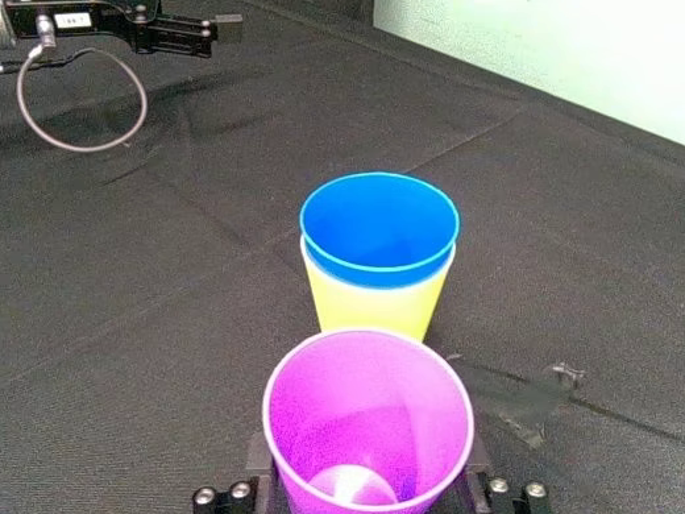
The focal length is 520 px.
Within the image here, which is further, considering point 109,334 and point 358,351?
point 109,334

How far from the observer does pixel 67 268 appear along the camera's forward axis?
0.33m

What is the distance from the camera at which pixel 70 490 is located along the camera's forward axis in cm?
21.8

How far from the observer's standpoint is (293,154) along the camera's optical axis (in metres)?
0.43

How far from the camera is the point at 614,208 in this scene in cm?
37.3

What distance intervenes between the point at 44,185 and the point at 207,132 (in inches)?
5.42

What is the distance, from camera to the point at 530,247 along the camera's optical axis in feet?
1.12

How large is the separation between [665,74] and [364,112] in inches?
17.47

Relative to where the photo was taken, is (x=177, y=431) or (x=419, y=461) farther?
(x=177, y=431)

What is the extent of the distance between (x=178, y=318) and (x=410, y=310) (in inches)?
5.83

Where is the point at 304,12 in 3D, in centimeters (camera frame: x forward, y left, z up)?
(69.4, 5.0, 32.1)

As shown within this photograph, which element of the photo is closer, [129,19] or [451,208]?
[451,208]

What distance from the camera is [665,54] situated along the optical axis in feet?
2.17

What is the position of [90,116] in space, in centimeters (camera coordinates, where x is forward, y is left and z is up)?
(47.7, 23.2, 12.9)

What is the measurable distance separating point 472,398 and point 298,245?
14.9cm

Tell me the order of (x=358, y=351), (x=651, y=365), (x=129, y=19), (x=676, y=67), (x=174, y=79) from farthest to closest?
(x=676, y=67), (x=174, y=79), (x=129, y=19), (x=651, y=365), (x=358, y=351)

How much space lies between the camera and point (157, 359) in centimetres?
27.2

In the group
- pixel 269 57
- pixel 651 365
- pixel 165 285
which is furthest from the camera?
pixel 269 57

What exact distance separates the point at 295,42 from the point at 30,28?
328mm

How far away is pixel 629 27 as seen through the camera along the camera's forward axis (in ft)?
2.24

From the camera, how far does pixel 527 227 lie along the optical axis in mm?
357

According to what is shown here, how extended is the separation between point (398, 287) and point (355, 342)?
0.109ft

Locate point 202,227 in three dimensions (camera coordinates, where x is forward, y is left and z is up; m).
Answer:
(0.356, 0.096, 0.020)
